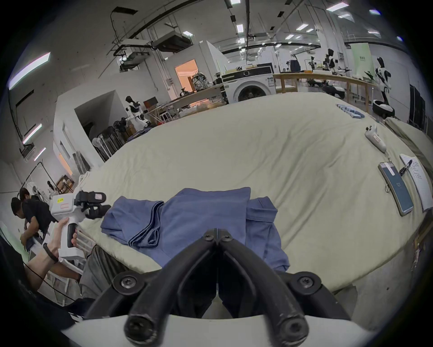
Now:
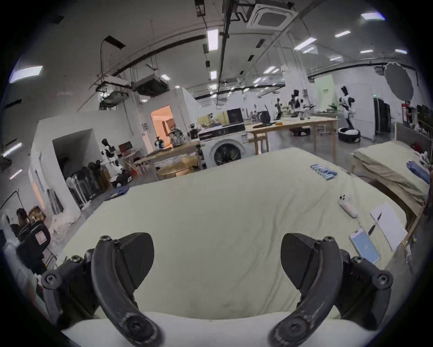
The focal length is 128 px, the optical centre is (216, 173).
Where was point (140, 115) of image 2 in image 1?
[164, 71]
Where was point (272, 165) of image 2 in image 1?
[296, 99]
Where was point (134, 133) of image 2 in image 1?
[159, 89]
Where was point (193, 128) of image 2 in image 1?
[218, 76]
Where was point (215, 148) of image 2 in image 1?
[239, 89]
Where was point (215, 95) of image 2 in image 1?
[244, 49]
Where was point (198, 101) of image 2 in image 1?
[226, 56]
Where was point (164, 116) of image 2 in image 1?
[189, 71]
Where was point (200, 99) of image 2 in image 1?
[228, 54]
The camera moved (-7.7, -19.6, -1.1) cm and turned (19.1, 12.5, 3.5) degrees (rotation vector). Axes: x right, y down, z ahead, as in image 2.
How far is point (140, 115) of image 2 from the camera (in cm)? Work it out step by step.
Same point in image 1: (164, 71)
Lens distortion: too large to triangulate
Depth ~ 533.4 cm
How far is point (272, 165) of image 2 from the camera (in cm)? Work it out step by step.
Same point in image 1: (296, 99)
Lens distortion: too large to triangulate
Depth ~ 88.3 cm
